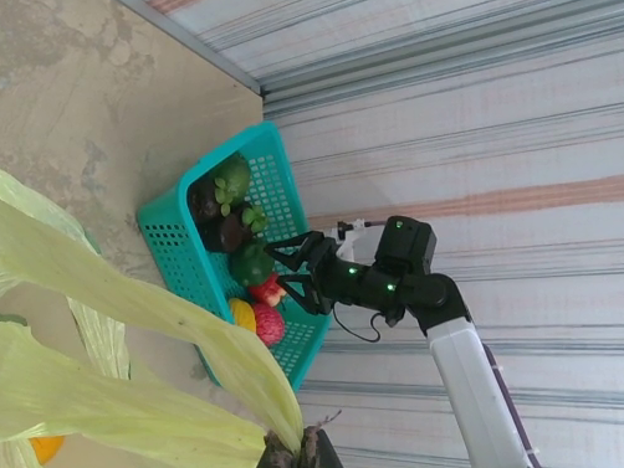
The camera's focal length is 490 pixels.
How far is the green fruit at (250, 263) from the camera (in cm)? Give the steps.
Real size ≈ 6.2 cm
Edges: (242, 247), (260, 284)
Apparent size = √((260 - 242)² + (284 - 247)²) = 41 px
Depth = focal length × real size / apparent size = 490 × 6.2 / 41 = 74.1 cm
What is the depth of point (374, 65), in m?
0.82
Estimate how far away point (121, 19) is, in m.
0.58
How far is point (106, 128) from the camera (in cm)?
55.4
